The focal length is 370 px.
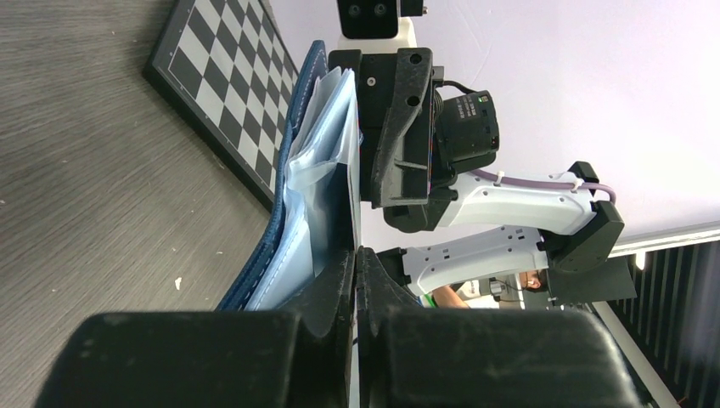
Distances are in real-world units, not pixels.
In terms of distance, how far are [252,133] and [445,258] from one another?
0.319 metres

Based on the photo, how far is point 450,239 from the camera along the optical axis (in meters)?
0.896

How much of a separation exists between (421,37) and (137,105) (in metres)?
0.548

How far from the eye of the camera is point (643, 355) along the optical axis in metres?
3.452

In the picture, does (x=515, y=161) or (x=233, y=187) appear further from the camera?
(x=515, y=161)

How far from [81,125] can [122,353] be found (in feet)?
0.896

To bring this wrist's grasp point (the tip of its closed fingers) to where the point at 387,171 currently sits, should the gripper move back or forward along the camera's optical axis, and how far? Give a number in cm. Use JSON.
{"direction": "forward", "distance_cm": 3.5}

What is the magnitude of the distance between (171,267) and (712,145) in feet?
3.334

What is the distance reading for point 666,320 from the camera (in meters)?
3.149

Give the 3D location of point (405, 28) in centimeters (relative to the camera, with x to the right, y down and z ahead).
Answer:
(3.3, -12.7, 26.2)

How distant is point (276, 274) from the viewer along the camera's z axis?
112 millimetres

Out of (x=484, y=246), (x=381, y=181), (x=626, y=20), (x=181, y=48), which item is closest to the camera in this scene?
(x=381, y=181)

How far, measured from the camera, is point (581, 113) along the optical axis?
0.741 metres

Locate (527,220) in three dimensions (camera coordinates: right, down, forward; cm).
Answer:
(19.4, 1.8, 42.3)

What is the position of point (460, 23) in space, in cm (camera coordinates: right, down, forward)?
(18.6, -33.6, 67.4)

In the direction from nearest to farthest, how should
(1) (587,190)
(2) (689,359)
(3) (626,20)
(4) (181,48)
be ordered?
(4) (181,48)
(1) (587,190)
(3) (626,20)
(2) (689,359)

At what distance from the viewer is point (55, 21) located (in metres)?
0.237

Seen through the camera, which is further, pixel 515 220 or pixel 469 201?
pixel 515 220

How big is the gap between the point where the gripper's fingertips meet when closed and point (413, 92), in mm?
120

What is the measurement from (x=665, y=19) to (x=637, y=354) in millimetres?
3948

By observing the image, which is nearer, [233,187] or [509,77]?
[233,187]

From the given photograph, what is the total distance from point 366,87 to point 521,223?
0.909 ft

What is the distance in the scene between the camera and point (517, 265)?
1.639ft

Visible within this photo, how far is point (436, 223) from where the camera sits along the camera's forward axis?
402mm

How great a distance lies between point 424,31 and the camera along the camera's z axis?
68.4cm

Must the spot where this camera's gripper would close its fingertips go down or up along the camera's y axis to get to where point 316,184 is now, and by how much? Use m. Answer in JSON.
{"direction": "up", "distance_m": 0.026}

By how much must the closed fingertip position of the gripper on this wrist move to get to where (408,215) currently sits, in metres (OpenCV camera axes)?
(0.052, -0.008, 0.218)
